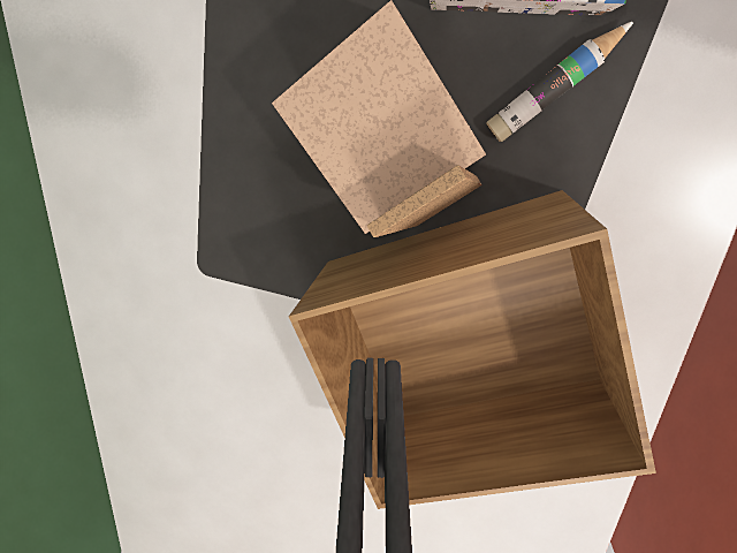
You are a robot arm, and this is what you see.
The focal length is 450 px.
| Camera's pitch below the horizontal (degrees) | 66 |
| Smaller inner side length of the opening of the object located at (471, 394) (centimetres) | 16.2 |
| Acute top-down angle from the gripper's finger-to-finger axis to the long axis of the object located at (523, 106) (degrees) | 41 |
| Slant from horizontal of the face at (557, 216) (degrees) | 90 |
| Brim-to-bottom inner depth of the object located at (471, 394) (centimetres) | 9.9 |
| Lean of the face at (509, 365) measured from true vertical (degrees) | 90 |
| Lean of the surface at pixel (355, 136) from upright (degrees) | 90 |
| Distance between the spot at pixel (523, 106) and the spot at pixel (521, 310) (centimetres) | 15.9 |
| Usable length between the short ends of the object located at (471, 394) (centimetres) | 18.4 |
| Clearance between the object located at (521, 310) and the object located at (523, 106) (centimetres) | 4.9 |
